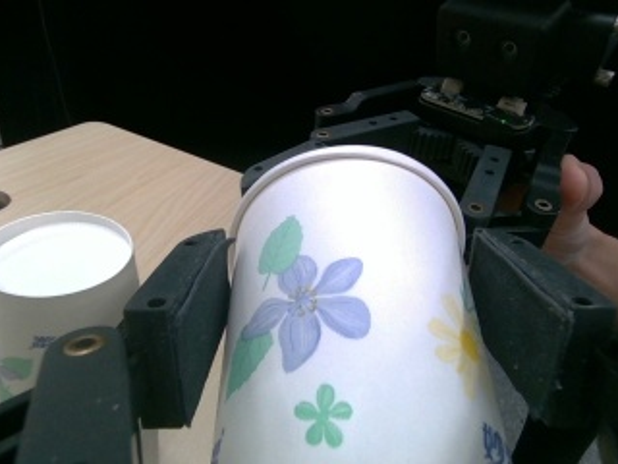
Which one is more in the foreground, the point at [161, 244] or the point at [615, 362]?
The point at [615, 362], I think.

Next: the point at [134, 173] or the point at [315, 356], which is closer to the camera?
The point at [315, 356] sits closer.

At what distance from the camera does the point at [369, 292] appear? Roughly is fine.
It's about 7 centimeters away.

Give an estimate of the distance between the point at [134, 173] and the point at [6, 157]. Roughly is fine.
Close to 15 centimeters.

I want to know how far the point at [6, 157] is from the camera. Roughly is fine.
Looks like 53 centimeters.

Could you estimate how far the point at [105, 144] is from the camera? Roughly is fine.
Roughly 61 centimeters from the viewpoint.

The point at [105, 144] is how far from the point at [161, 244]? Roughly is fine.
Looks like 25 centimeters.

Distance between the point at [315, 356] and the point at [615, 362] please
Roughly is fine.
roughly 5 centimeters

